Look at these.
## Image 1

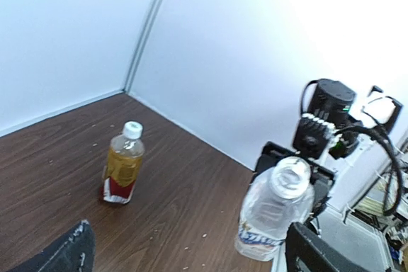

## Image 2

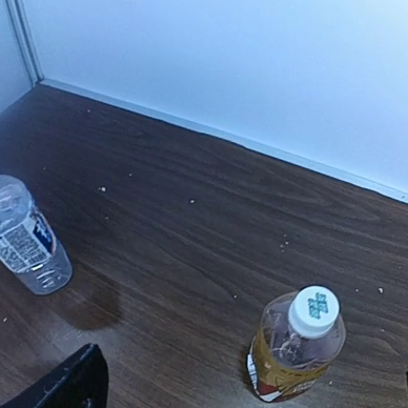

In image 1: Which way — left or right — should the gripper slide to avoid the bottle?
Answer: left
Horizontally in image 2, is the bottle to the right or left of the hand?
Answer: left
